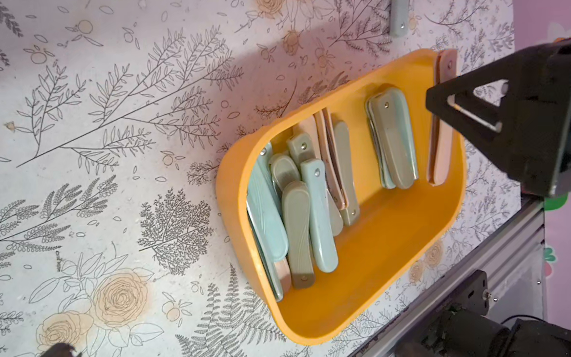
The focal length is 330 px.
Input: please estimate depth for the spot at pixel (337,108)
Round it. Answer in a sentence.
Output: Along the camera's viewing axis, the spot at pixel (337,108) is 0.32 m out.
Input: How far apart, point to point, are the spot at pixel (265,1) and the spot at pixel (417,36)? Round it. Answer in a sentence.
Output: The spot at pixel (417,36) lies at a distance from the spot at pixel (265,1) of about 0.20 m.
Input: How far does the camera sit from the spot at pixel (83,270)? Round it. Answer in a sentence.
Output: From where the picture was taken, the spot at pixel (83,270) is about 0.21 m away.
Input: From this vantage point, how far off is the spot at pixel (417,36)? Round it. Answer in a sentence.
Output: In this image, the depth of the spot at pixel (417,36) is roughly 0.39 m.
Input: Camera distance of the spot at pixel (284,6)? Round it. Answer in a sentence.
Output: Along the camera's viewing axis, the spot at pixel (284,6) is 0.28 m out.
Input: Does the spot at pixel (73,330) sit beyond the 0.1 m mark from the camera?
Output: yes
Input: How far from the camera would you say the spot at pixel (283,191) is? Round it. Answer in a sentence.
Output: The spot at pixel (283,191) lies at roughly 0.27 m from the camera.
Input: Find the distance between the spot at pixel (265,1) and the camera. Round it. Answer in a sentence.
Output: Measured from the camera, the spot at pixel (265,1) is 0.27 m away.
